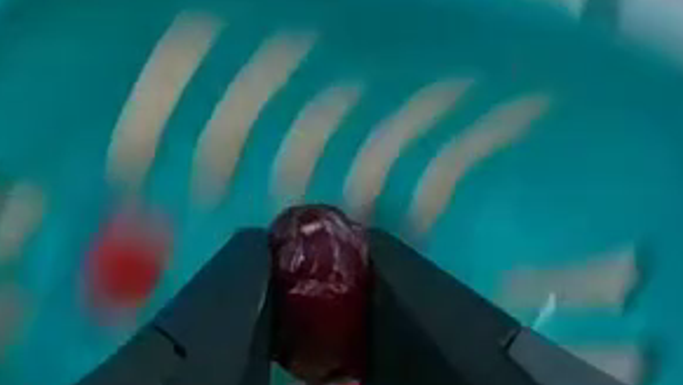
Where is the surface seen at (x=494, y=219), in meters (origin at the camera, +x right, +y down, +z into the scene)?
(0.052, 0.009, 0.270)

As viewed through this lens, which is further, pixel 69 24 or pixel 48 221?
pixel 48 221

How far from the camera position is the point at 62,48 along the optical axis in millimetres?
157

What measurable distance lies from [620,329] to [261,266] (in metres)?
0.19

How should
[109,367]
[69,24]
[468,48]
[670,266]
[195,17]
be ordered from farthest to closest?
[670,266]
[468,48]
[195,17]
[69,24]
[109,367]

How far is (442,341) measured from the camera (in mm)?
74

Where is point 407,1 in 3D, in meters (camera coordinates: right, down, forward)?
(0.015, -0.045, 0.177)

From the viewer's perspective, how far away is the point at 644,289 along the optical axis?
250mm

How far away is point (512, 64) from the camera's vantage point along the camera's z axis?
0.21 m

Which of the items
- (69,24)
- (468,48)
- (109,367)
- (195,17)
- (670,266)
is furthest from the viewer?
(670,266)

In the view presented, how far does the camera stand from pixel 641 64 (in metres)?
0.20

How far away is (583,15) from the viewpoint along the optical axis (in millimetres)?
186

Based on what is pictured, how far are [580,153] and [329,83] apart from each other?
82 millimetres

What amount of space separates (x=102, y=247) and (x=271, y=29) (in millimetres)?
81

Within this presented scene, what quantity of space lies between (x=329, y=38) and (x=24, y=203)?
9.5cm

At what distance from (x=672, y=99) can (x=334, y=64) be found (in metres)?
0.09

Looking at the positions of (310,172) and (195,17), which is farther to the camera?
(310,172)

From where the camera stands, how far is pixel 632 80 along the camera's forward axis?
8.26 inches

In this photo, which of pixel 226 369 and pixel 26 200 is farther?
pixel 26 200

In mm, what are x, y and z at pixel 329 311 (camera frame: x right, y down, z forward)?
(-2, 14, 93)

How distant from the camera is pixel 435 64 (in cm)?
20.8

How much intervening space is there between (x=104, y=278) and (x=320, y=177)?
7.5 centimetres

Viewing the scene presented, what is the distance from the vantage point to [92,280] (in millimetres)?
210
